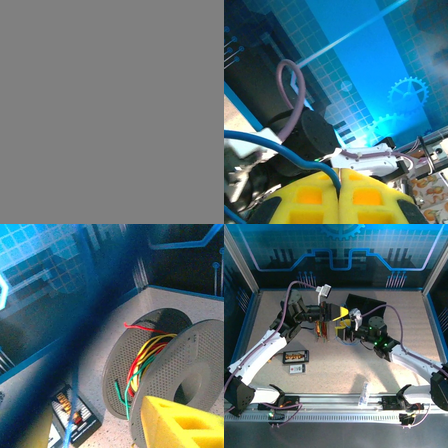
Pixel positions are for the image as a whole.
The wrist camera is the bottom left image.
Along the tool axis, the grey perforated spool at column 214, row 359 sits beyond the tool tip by 0.140 m.
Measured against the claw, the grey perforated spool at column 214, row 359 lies right.
